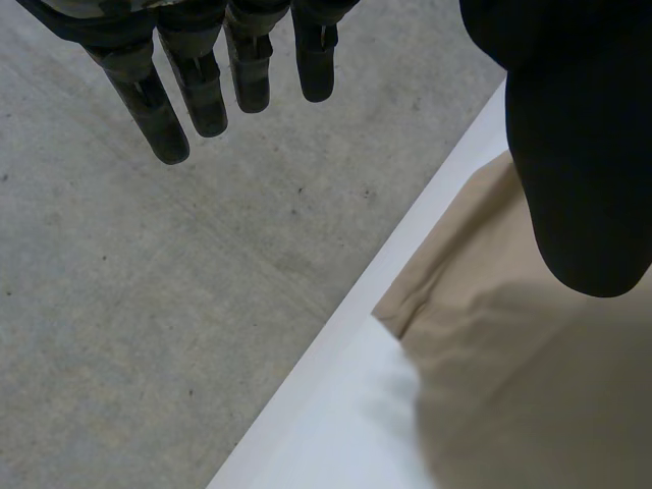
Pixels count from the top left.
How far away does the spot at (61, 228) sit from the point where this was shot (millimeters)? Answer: About 559 millimeters.
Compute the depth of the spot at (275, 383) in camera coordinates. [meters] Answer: About 0.608 meters.
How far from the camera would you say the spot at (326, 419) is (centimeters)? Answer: About 37.0 centimeters.
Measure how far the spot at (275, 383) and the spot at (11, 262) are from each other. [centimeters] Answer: About 40.2 centimeters.
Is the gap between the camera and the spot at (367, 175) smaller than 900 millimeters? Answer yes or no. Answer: Yes.
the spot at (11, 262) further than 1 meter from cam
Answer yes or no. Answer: No.
